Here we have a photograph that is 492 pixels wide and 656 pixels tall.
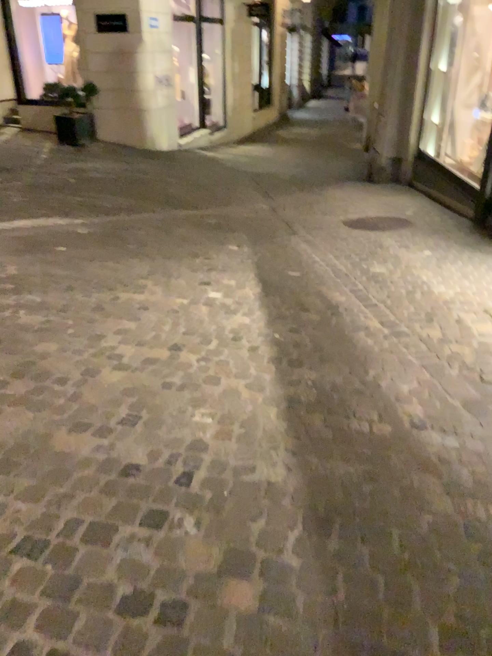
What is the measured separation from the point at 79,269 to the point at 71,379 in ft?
6.12

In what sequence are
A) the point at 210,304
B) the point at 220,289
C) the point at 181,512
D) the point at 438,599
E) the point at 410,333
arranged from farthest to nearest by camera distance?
the point at 220,289 > the point at 210,304 > the point at 410,333 > the point at 181,512 > the point at 438,599

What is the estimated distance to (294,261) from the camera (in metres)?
4.56

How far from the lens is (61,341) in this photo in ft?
9.84

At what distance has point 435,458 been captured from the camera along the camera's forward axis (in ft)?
6.79

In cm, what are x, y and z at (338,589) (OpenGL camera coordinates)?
(25, -73, -148)

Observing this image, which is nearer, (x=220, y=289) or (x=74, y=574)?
(x=74, y=574)

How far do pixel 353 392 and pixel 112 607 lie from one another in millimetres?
1488

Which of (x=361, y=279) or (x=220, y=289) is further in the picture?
(x=361, y=279)

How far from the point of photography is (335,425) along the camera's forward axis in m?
2.28

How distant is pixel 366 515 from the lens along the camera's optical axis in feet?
5.78

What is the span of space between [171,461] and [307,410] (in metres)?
0.68

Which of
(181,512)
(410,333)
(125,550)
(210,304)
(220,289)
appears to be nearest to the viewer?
(125,550)

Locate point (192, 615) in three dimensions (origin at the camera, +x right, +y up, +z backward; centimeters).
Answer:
(-14, -75, -139)

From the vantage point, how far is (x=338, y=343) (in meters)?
3.09

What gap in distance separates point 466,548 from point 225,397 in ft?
3.86

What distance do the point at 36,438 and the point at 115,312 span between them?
1.38m

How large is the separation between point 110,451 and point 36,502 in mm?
341

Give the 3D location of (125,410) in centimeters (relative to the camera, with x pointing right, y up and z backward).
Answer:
(-51, -38, -234)

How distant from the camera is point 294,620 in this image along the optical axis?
4.53 ft

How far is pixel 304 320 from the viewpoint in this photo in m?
3.41

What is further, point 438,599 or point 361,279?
point 361,279

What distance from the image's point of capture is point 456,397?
255 cm
